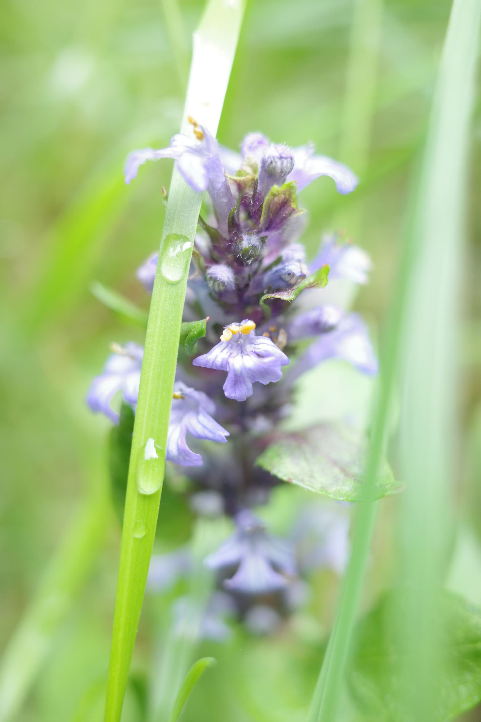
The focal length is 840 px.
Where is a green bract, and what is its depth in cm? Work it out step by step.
Location: (327, 462)
Edge pixels: (266, 449), (399, 487)
Apparent size = √((399 - 266)² + (487 - 449)²) = 138 px
Real size ≈ 1.5 cm
Depth = focal length · real size / apparent size = 840 · 1.5 / 138 = 9.1 cm
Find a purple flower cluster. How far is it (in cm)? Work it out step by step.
Location: (246, 329)
Edge pixels: (228, 589), (260, 134)
Apparent size = √((260 - 228)² + (589 - 134)²) = 456 px
Real size ≈ 5.1 cm
Depth = focal length · real size / apparent size = 840 · 5.1 / 456 = 9.4 cm
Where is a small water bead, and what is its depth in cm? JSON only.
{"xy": [149, 468], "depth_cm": 8.0}
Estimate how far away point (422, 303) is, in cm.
7.5
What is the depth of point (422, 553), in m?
0.07
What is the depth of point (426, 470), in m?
0.07
